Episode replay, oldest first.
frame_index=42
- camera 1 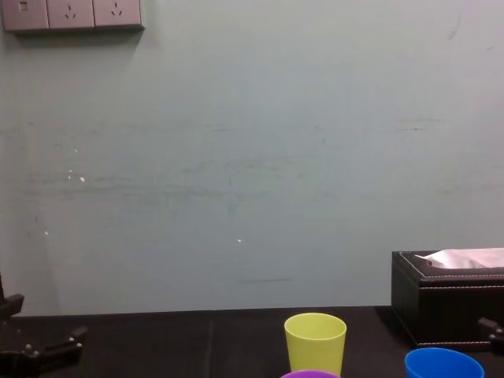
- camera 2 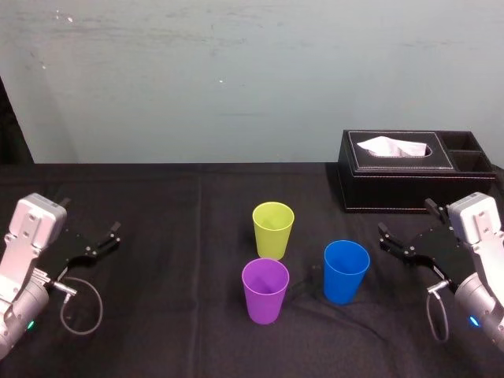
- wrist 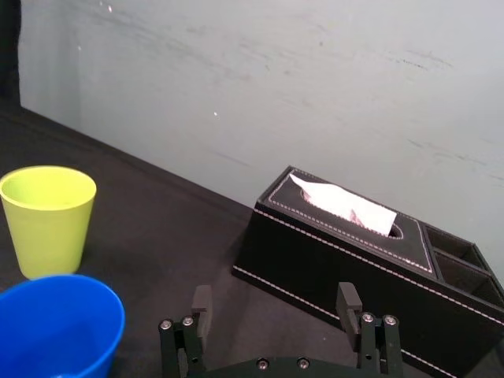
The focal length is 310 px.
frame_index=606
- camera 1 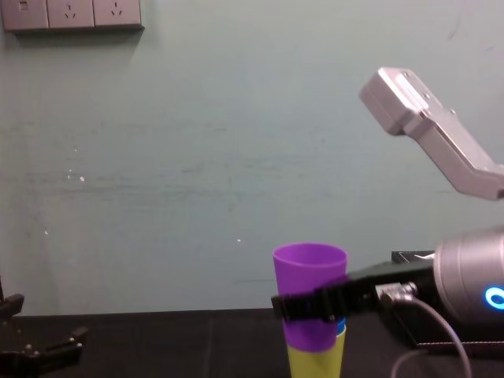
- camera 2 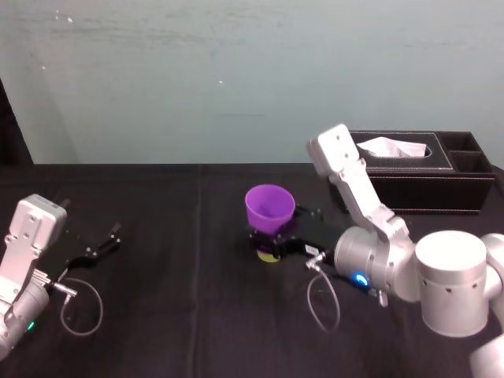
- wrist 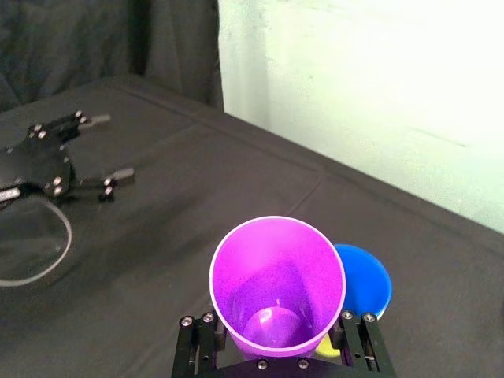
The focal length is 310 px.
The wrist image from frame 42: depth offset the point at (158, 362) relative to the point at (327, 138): -41.9cm
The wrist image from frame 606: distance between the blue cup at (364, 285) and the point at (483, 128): 48.6cm
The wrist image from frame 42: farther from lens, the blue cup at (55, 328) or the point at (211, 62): the point at (211, 62)
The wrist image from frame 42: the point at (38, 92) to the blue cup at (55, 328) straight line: 93.1cm
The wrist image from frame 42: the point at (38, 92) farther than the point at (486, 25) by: 37.6cm
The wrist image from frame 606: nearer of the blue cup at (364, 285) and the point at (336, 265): the point at (336, 265)
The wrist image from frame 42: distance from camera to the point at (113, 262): 30.1cm
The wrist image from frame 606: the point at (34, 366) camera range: 27.7cm
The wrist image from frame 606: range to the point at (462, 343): 28.7cm
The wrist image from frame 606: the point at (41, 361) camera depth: 28.0cm
